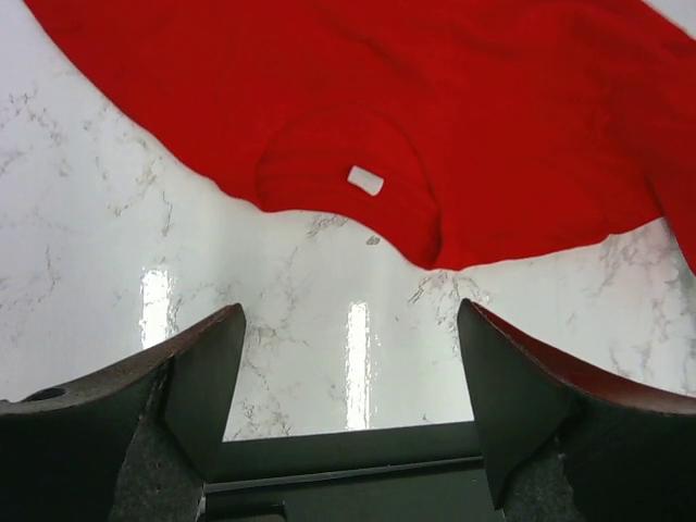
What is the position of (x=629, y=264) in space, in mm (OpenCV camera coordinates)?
(255, 2, 391)

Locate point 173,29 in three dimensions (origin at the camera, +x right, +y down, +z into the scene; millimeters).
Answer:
(-121, -156, 283)

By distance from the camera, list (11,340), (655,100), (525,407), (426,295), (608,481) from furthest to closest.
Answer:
(655,100) > (426,295) > (11,340) > (525,407) > (608,481)

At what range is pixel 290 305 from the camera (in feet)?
0.99

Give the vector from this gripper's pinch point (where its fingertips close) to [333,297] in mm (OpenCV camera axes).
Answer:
(-14, 7, 161)

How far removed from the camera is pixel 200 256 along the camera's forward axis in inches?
11.29

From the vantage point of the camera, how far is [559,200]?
1.109 ft

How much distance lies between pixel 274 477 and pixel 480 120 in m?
0.30

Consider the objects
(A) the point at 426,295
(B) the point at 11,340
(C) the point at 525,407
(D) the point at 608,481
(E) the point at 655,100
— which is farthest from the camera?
(E) the point at 655,100

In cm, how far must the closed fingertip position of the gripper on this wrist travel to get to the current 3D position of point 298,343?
16.1

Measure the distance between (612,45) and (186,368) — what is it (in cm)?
45.1

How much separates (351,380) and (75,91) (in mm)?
268

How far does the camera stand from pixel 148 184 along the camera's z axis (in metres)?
0.28

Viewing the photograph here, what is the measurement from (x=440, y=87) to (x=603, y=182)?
156 millimetres

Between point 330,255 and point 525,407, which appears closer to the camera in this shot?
point 525,407

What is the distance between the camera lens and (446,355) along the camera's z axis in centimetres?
33.2

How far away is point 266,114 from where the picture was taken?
299 mm

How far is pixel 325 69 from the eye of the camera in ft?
1.02

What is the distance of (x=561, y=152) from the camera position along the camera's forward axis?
0.35m

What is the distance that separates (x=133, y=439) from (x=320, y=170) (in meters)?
0.25

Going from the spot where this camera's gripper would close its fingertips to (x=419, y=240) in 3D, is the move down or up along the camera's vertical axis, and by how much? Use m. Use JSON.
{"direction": "up", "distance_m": 0.035}

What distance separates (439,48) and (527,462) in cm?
32.7

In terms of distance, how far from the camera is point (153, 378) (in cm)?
8.5

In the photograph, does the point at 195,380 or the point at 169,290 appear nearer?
the point at 195,380

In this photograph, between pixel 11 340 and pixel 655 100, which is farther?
pixel 655 100

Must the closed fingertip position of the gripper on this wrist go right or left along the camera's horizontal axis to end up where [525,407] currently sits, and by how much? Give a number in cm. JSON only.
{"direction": "right", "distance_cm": 3.9}

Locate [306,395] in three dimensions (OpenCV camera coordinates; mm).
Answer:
(-34, 93, 300)
